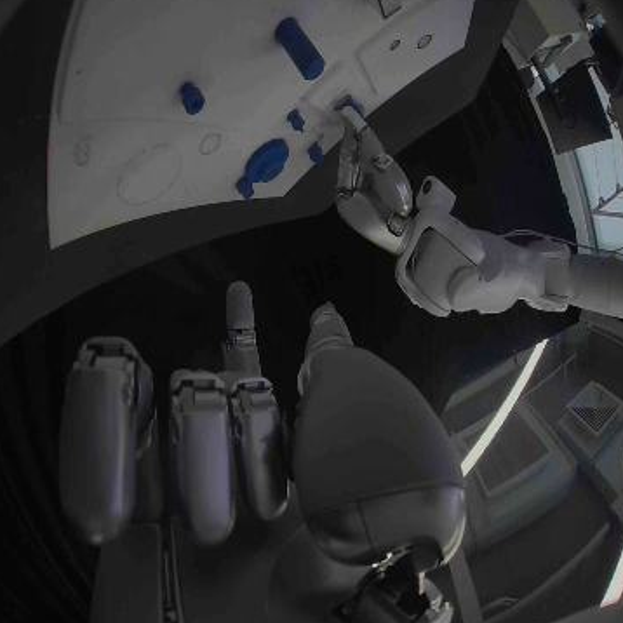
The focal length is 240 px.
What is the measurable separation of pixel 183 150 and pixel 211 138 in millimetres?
28

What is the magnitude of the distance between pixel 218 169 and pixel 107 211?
12.8 centimetres

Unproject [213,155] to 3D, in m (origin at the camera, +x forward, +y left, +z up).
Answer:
(0.214, 0.099, 0.134)

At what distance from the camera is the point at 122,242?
21.4cm

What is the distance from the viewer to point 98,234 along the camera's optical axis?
0.171m

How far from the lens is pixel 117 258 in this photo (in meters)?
0.227

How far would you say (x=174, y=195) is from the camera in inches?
8.69

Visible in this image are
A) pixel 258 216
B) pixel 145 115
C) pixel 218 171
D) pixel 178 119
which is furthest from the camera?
pixel 258 216

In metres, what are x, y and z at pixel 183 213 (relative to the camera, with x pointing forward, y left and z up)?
(0.268, 0.163, 0.107)

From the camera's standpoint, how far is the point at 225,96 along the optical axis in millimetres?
143

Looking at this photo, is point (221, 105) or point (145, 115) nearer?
point (145, 115)

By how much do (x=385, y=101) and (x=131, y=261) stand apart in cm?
43.6

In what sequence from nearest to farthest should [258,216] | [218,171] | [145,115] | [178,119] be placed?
[145,115]
[178,119]
[218,171]
[258,216]

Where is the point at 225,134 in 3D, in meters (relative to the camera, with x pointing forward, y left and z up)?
(0.198, 0.081, 0.142)

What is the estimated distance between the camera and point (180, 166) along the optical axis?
19.0cm

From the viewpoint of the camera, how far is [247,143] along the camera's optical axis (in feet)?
0.774

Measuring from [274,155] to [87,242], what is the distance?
0.745ft

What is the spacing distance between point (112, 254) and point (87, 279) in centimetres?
4.2

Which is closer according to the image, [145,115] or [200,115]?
[145,115]

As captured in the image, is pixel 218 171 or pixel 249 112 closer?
pixel 249 112

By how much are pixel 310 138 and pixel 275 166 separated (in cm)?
7.5

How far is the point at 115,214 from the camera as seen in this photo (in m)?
0.167

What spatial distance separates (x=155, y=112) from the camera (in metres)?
0.110
